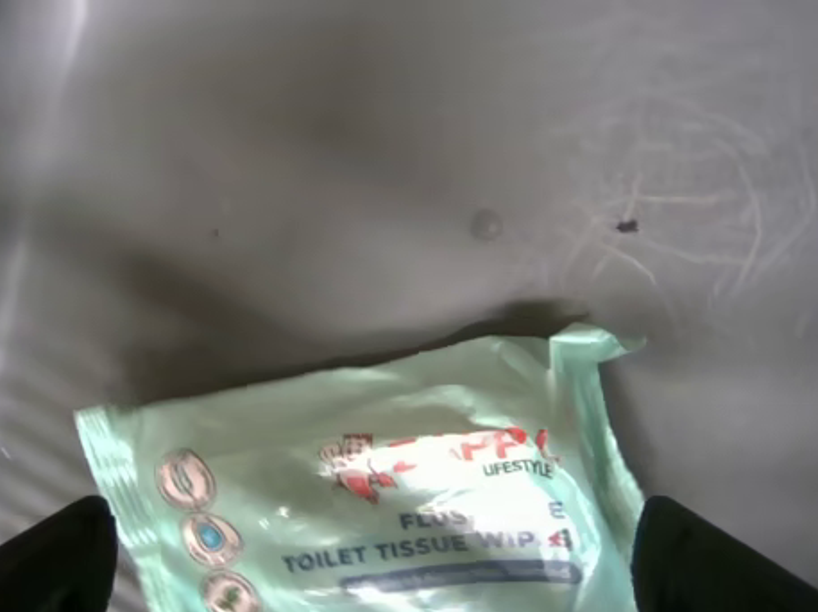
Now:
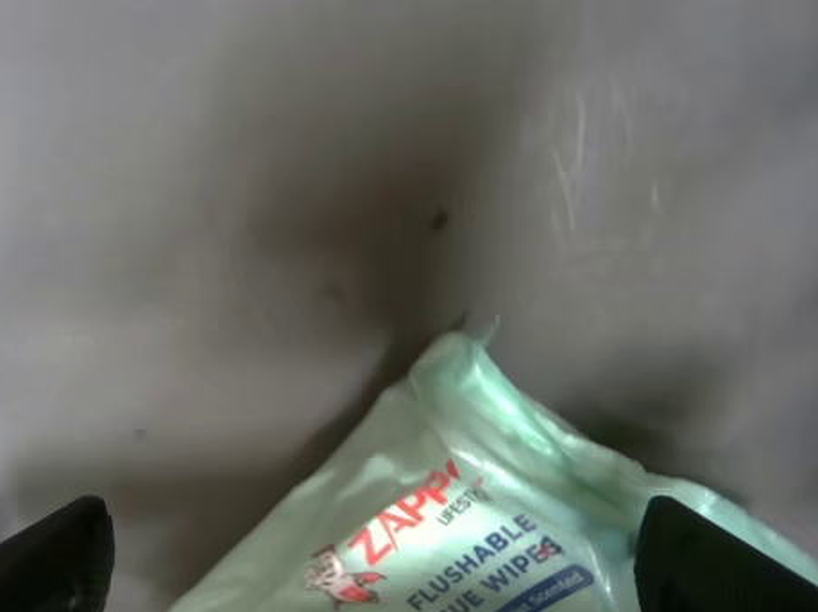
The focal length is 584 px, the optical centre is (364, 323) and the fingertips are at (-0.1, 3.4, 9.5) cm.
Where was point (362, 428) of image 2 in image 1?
[441, 354]
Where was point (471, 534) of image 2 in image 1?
[502, 494]
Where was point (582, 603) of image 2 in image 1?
[549, 592]
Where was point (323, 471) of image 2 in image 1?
[384, 369]
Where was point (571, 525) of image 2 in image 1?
[596, 531]
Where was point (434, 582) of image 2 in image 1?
[435, 513]
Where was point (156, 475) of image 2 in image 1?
[202, 277]
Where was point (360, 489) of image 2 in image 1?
[420, 404]
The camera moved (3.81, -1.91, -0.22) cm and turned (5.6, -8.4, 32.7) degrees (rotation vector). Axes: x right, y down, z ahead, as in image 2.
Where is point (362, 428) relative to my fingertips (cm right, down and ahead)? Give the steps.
In image 1: (441, 354)
Lens distortion: small
Without the rotation = (441, 354) rotated by (-5.6, 8.4, -32.7) degrees = (548, 338)
Disparity in x = 548 - 362 = 186 px
Pixels from centre = 548 - 364 = 184 px
Depth = (focal length × move right - pixels from centre × move ahead) / disparity = (584 × 3.81 - 184 × (-0.22)) / 186 = (2225.04 - (-40.48)) / 186 = 2265.52 / 186 = 12.2 cm
Right of the camera = (x - centre x) × depth / focal length = (362 - 364) × 12.2 / 584 = 0.0 cm
Down from the camera = (y - centre y) × depth / focal length = (428 - 323) × 12.2 / 584 = 2.2 cm
Offset = (right, down, depth) - fingertips = (0.0, 2.2, 12.2) - (-0.1, 3.4, 9.5) = (0.1, -1.2, 2.7) cm
Between the fingers? no
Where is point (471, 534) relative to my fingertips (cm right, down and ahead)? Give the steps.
In image 1: (502, 494)
Lens distortion: small
Without the rotation = (502, 494) rotated by (-5.6, 8.4, -32.7) degrees = (692, 430)
Disparity in x = 692 - 471 = 221 px
Pixels from centre = 692 - 364 = 328 px
Depth = (focal length × move right - pixels from centre × move ahead) / disparity = (584 × 3.81 - 328 × (-0.22)) / 221 = (2225.04 - (-72.16)) / 221 = 2297.2 / 221 = 10.4 cm
Right of the camera = (x - centre x) × depth / focal length = (471 - 364) × 10.4 / 584 = 1.9 cm
Down from the camera = (y - centre y) × depth / focal length = (534 - 323) × 10.4 / 584 = 3.8 cm
Offset = (right, down, depth) - fingertips = (1.9, 3.8, 10.4) - (-0.1, 3.4, 9.5) = (2.0, 0.4, 0.9) cm
Between the fingers? maybe
